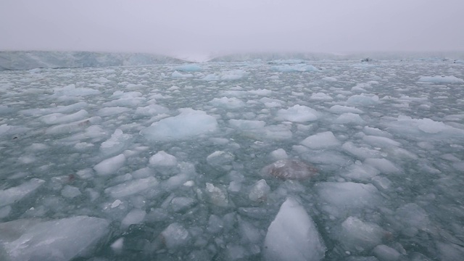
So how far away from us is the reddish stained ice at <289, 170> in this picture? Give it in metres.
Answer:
4.09 m.
